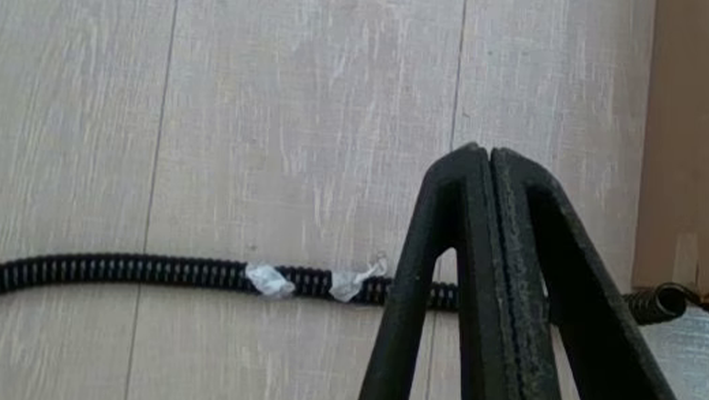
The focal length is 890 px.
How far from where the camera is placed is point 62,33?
0.639 meters

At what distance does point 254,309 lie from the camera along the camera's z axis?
0.622 meters

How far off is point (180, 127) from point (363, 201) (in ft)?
0.451

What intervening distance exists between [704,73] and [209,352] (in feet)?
1.228

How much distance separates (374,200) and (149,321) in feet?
0.578

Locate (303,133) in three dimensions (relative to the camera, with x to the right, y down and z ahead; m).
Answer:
(-0.036, -0.047, 0.632)

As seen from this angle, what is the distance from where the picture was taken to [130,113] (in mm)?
634

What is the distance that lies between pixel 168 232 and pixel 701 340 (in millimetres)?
384

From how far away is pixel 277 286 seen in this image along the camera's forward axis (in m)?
0.617

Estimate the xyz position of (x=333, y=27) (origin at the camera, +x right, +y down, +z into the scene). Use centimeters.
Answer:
(-1.5, -12.2, 63.8)

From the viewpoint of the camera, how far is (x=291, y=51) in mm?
637

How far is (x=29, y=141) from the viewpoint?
634 mm

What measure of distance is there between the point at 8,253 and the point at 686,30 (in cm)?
48.1

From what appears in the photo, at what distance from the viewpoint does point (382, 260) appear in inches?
24.36

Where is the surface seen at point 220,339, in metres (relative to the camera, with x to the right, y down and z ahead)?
(-0.092, 0.096, 0.621)

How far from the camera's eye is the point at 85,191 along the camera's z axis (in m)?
0.630

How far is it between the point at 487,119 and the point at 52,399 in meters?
0.357

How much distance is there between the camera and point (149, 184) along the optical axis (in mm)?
630
